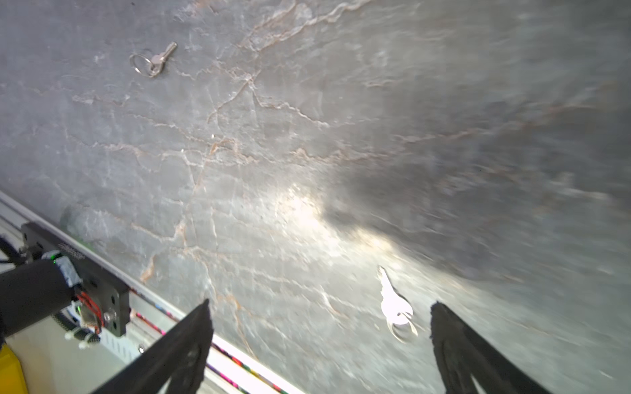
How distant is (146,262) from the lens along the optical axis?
0.767ft

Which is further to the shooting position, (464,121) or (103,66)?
(103,66)

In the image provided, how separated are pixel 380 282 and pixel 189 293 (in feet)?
0.590

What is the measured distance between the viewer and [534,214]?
0.331 ft

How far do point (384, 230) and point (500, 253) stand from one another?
0.055m

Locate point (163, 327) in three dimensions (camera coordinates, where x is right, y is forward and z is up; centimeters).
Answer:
(-16.4, 25.3, -13.1)

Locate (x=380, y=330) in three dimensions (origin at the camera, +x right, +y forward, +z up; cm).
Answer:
(4.2, 14.7, -8.0)

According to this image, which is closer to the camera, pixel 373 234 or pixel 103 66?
pixel 373 234

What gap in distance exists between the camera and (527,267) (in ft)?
0.352

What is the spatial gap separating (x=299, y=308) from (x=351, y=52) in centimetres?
16.0

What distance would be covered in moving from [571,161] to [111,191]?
338mm

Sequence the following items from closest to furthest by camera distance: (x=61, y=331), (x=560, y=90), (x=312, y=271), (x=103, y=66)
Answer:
(x=560, y=90) < (x=312, y=271) < (x=103, y=66) < (x=61, y=331)

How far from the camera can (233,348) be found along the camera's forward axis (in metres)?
0.215

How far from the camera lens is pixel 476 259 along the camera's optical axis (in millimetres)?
115

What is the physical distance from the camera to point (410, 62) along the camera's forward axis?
10.5cm

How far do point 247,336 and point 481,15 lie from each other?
249mm

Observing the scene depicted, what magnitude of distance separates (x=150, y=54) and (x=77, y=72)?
0.100m

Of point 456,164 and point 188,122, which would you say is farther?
point 188,122

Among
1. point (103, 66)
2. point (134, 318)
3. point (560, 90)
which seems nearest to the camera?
point (560, 90)

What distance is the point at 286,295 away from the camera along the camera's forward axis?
0.171 meters

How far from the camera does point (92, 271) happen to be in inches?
10.41

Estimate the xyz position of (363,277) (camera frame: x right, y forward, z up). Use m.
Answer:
(0.031, 0.142, -0.047)

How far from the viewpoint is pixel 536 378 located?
0.118 meters
